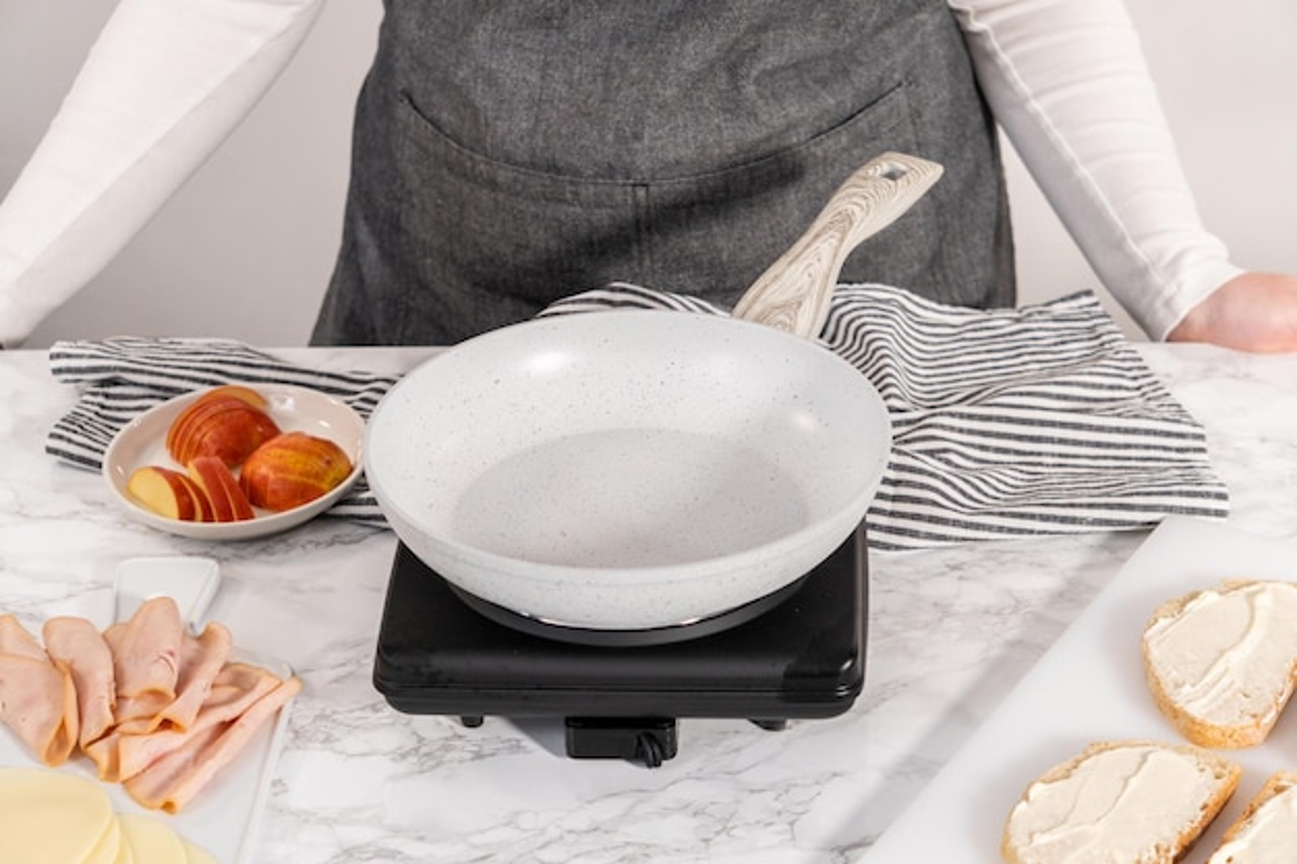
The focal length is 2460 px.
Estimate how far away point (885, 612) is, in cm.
123.6
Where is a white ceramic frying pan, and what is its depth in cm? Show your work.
Pixel: (647, 444)
Opposite edges: (402, 539), (937, 175)
Size in pixels = √((937 − 402)² + (539 − 175)²) = 647 px
True size ≈ 31.0 cm
Depth = focal length × true size / size in pixels = 2460 × 31.0 / 647 = 117.9 cm
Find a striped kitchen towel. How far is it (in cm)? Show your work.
Pixel: (927, 367)
Opposite edges: (56, 367), (1200, 434)
Size in pixels = √((1200 − 56)² + (434 − 367)²) = 1146 px
True size ≈ 63.0 cm
Depth = focal length × true size / size in pixels = 2460 × 63.0 / 1146 = 135.2 cm
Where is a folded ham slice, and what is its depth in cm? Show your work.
Pixel: (170, 738)
Opposite edges: (100, 769), (274, 676)
Size in pixels = √((274 − 100)² + (769 − 676)²) = 197 px
True size ≈ 9.0 cm
Depth = focal length × true size / size in pixels = 2460 × 9.0 / 197 = 112.4 cm
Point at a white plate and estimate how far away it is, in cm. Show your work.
Pixel: (289, 419)
Opposite edges: (104, 477), (363, 438)
Size in pixels = √((363 − 104)² + (477 − 438)²) = 262 px
True size ≈ 14.5 cm
Depth = focal length × true size / size in pixels = 2460 × 14.5 / 262 = 136.1 cm
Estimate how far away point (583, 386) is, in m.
1.218
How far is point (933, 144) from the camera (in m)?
1.571
